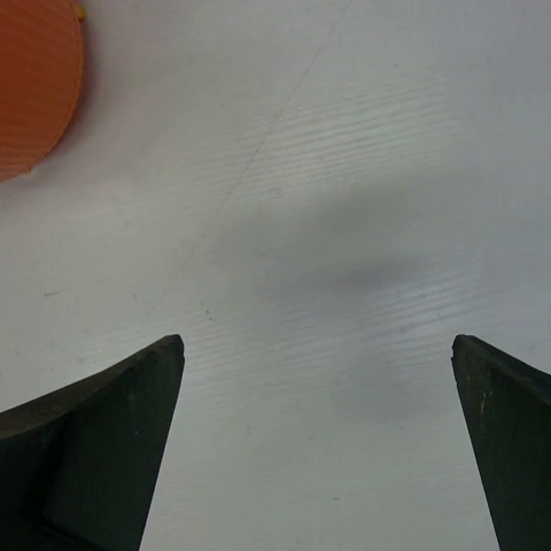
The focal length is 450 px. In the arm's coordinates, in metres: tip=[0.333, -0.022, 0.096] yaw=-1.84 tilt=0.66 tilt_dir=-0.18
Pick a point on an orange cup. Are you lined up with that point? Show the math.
Orange cup: at (15, 68)
Where the gripper would land if it went straight down: (331, 284)
Offset right in the image: about -0.118 m
Offset up in the image: about 0.099 m
Image right, in the arm's axes = (cos(yaw), sin(yaw)) = (cos(-1.84), sin(-1.84)) = (-0.266, -0.964)
Image up, in the arm's axes = (-sin(yaw), cos(yaw)) = (0.964, -0.266)
Move = offset right * image right + offset up * image up = -0.118 * (-0.266, -0.964) + 0.099 * (0.964, -0.266) = (0.127, 0.087) m
Goal = tip + move = (0.333, -0.022) + (0.127, 0.087) = (0.460, 0.065) m
Length of the move = sqrt(0.127^2 + 0.087^2) = 0.154 m
Lined up (within 0.02 m)? 0.154 >= 0.02, so no
